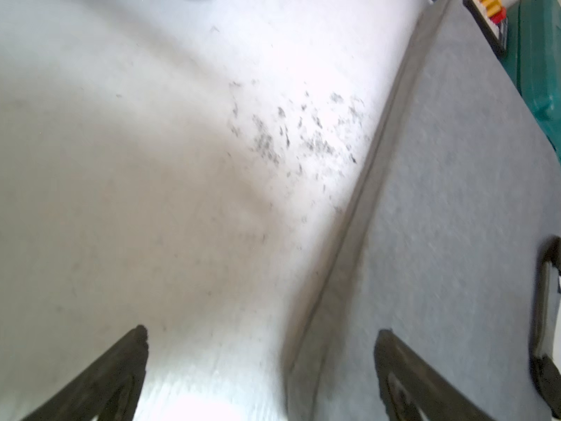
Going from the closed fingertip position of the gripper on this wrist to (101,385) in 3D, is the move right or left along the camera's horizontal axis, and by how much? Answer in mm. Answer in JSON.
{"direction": "left", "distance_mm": 45}

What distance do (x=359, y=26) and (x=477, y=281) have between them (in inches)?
8.88

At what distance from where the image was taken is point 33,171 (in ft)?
0.301

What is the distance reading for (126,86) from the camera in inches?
4.46

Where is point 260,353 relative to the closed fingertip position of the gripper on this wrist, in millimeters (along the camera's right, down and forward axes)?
(-4, 28, 42)

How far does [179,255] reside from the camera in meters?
0.119

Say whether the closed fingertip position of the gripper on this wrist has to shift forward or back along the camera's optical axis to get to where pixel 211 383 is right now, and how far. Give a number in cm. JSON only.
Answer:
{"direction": "forward", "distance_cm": 2.6}

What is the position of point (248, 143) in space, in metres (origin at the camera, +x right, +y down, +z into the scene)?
(-0.021, -0.039, 0.146)

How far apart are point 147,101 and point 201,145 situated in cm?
3.4

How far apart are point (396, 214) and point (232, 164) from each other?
0.405ft

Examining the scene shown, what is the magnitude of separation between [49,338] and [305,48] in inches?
8.66

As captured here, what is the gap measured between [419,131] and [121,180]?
0.218 meters

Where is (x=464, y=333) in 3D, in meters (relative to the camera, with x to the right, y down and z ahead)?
(0.134, 0.085, 0.185)

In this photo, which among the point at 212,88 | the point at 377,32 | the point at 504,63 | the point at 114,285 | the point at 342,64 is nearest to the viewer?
the point at 114,285

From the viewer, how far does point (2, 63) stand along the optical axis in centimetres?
9.0

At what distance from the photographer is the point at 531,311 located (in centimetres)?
24.7

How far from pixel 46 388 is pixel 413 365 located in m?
0.139

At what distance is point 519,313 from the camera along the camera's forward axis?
23.4cm

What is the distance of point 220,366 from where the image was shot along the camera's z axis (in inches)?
4.88

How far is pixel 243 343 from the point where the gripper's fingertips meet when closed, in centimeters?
4.4

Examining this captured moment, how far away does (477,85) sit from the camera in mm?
249

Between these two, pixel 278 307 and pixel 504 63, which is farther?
pixel 504 63

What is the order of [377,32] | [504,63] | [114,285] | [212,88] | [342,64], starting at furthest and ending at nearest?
[504,63] > [377,32] > [342,64] > [212,88] > [114,285]

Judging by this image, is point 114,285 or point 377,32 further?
point 377,32

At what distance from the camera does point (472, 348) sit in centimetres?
18.8

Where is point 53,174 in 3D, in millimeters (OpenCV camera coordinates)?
(-100, -15, 95)
